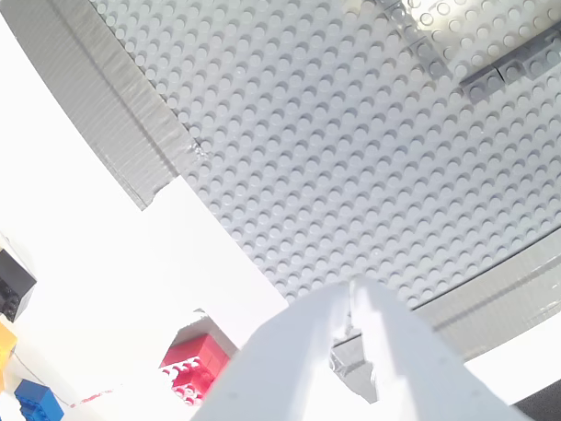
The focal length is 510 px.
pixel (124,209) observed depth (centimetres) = 23.7
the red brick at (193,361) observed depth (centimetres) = 24.4
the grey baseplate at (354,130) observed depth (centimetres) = 19.6
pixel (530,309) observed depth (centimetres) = 21.1
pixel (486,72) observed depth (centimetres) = 17.0
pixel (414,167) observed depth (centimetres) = 19.6
